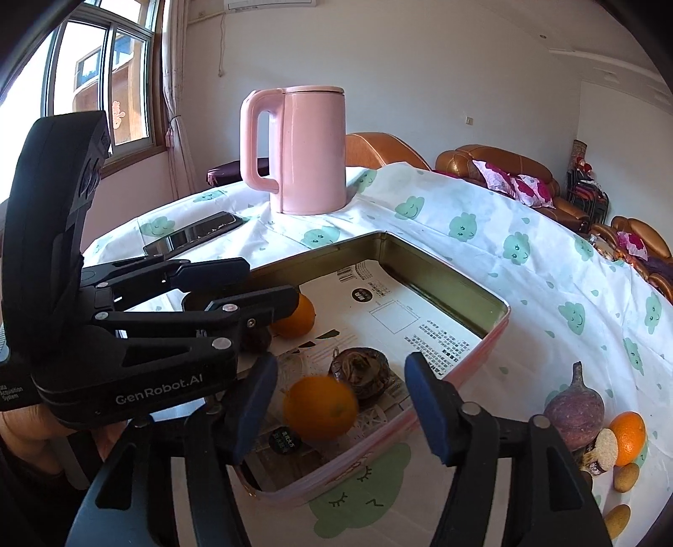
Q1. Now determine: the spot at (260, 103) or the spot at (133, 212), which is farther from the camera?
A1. The spot at (133, 212)

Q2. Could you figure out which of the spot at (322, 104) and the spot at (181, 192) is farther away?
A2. The spot at (181, 192)

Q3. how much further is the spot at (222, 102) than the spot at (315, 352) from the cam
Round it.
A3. 144 centimeters

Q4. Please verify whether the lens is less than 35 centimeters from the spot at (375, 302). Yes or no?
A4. Yes

